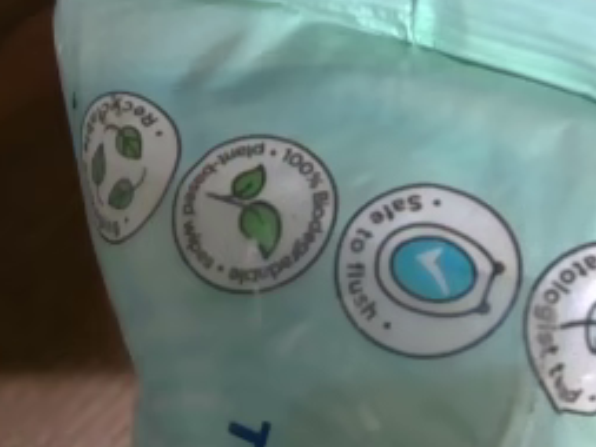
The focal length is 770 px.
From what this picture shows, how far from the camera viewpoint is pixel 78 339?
6.98 inches

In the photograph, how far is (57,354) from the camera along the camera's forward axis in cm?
17.6

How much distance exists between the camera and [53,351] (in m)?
0.176

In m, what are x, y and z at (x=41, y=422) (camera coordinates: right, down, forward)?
(-0.059, 0.046, 0.175)

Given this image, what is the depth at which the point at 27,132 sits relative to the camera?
0.583 feet

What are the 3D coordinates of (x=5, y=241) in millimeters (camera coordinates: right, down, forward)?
(-67, 4, 175)

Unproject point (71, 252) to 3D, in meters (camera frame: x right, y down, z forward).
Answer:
(-0.053, 0.007, 0.178)

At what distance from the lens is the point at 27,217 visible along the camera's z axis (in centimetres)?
17.7

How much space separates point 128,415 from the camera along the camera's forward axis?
0.586 feet

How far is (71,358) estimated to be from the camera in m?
0.177

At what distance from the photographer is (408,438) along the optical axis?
97 mm

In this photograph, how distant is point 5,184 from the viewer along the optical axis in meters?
0.176

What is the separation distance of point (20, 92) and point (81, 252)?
0.130 feet
